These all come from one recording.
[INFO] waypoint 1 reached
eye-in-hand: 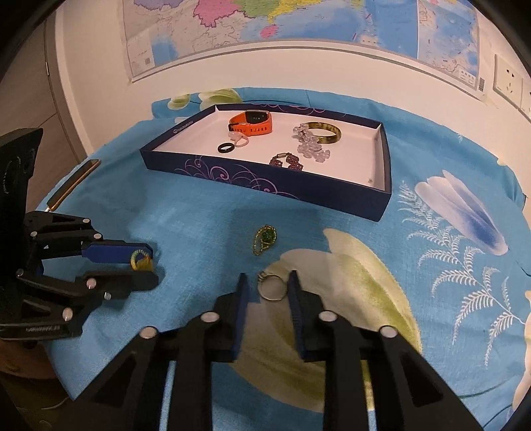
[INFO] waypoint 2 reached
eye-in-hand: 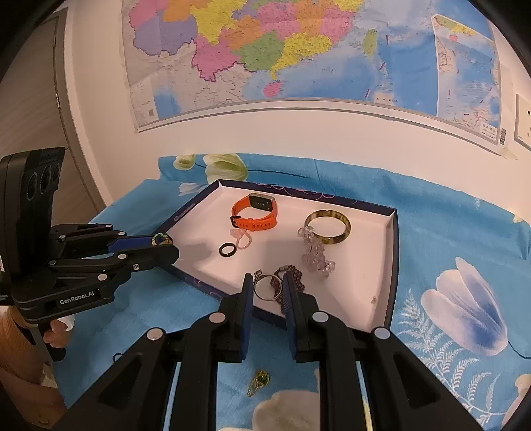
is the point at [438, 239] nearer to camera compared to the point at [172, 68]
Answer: Yes.
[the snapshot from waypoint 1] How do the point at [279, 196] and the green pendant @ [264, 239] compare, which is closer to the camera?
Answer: The green pendant @ [264, 239].
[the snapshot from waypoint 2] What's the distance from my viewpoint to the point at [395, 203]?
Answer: Approximately 286 mm.
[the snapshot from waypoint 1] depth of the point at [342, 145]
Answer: Approximately 239 mm.
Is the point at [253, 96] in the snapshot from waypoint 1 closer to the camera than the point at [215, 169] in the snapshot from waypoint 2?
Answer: Yes.
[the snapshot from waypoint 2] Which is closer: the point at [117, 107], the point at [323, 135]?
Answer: The point at [323, 135].
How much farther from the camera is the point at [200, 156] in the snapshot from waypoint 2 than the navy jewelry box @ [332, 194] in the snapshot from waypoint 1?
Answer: 297 mm.
